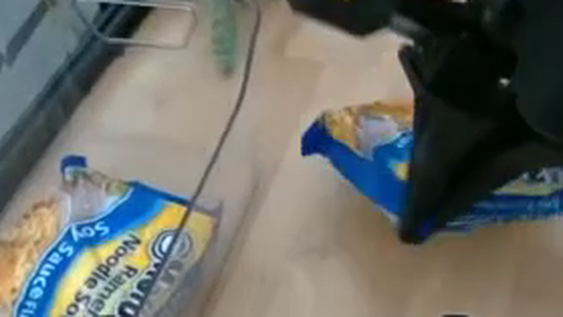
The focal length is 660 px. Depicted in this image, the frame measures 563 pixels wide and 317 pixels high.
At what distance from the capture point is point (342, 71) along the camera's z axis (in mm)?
460

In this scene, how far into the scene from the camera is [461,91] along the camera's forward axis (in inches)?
9.58

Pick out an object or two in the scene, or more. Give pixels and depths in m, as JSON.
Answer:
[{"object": "blue-and-yellow Maruchan noodle packet", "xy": [535, 200], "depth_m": 0.293}]

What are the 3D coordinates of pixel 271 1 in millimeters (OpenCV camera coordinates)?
(-9, -121, 530)

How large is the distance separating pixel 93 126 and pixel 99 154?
0.097ft

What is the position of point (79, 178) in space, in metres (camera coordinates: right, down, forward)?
(-0.110, 0.011, 0.349)

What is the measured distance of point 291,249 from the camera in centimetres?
35.5

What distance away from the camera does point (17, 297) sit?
301 mm

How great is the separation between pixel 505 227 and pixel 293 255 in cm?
11.3

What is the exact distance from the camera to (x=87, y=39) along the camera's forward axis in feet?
1.599

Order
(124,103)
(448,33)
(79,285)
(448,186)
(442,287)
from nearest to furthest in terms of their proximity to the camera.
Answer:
(448,33) → (448,186) → (79,285) → (442,287) → (124,103)

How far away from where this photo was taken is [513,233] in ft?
1.157

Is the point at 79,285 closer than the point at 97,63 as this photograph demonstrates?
Yes

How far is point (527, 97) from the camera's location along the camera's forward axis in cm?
20.7

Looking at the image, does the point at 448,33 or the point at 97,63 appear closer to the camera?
the point at 448,33

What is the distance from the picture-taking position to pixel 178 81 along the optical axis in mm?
467

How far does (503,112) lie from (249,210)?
0.170 meters

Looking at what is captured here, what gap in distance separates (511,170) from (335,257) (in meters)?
0.119
